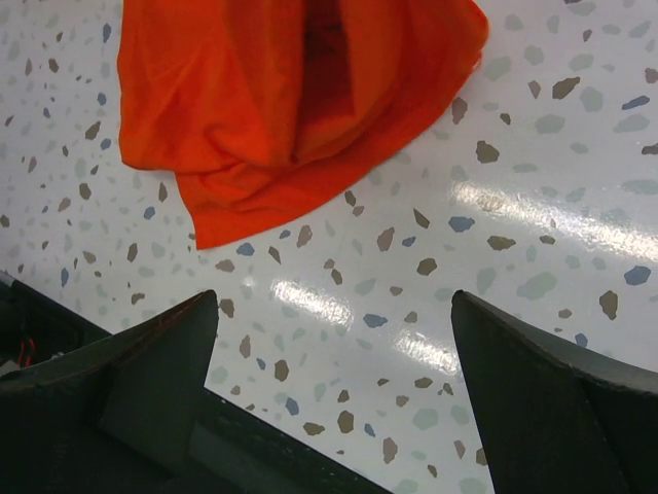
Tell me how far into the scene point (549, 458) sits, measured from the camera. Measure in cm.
8.2 centimetres from the camera.
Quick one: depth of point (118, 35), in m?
Its depth is about 0.433 metres.
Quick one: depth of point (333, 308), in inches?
The depth is 13.4 inches.
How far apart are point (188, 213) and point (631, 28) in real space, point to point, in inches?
I get 15.2 inches.
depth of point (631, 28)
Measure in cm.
Depth: 27.5 centimetres.
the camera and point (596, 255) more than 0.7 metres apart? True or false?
false
